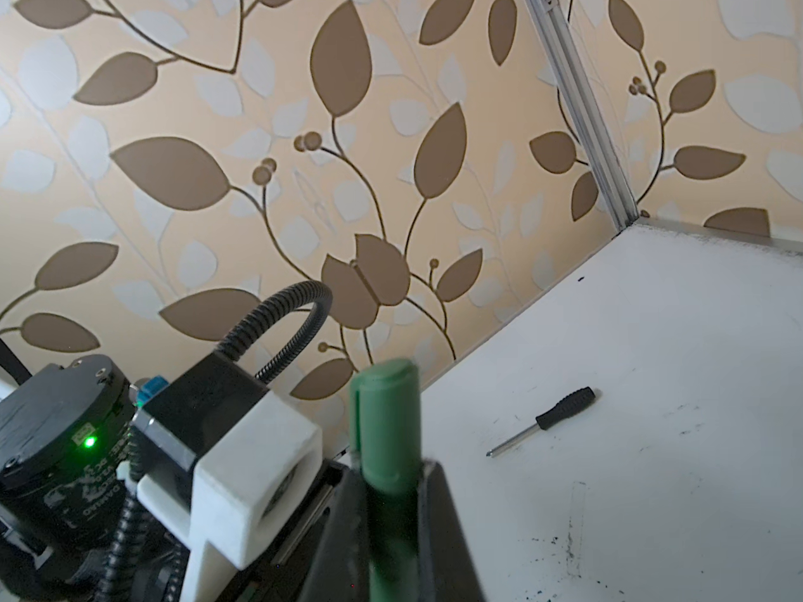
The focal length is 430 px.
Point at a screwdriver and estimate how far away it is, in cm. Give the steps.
Pixel: (575, 403)
Edge pixels: (487, 453), (593, 392)
Size in pixels = sqrt((593 - 487)^2 + (453 - 392)^2) = 122 px
Actual size: about 14.5 cm
Distance from the camera = focal length * actual size / size in pixels = 430 * 14.5 / 122 = 51.1 cm
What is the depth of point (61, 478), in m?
0.163
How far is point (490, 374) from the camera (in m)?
0.641
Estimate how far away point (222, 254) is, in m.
0.651
